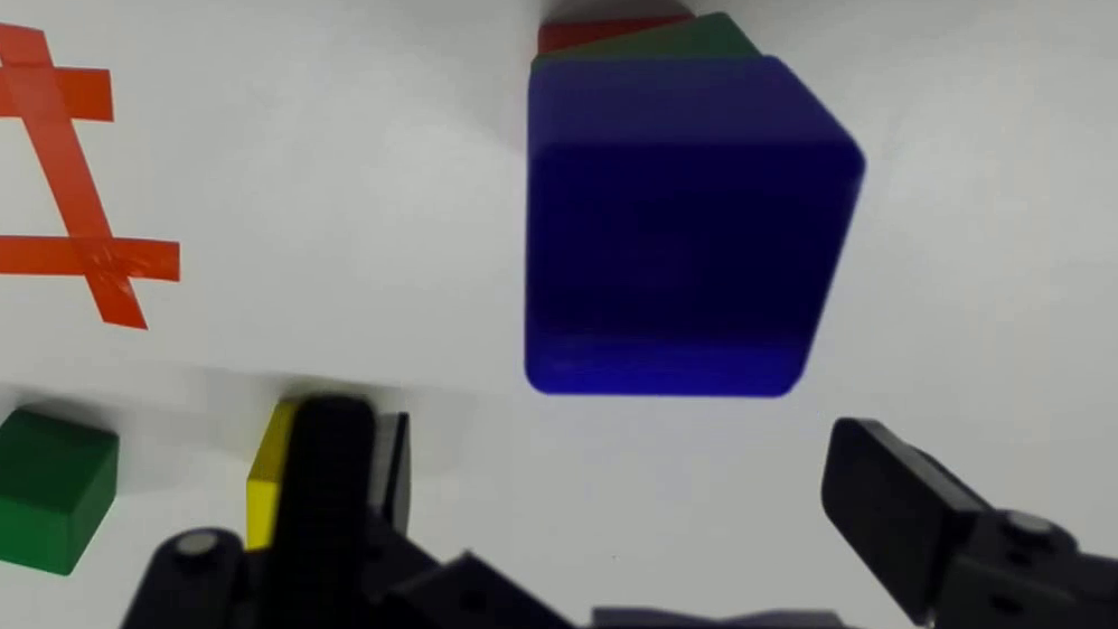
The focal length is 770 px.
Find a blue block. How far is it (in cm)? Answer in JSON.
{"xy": [697, 165], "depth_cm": 11.5}
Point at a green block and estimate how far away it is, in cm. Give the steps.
Location: (36, 484)
Edges: (16, 563), (52, 417)
Size in pixels = sqrt((52 - 16)**2 + (563 - 417)**2) = 150 px
True size ~ 6.7 cm
Depth = focal length * true size / size in pixels = 770 * 6.7 / 150 = 34.4 cm
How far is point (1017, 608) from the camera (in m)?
0.092
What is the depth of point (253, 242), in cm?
30.0
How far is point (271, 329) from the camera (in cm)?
32.6
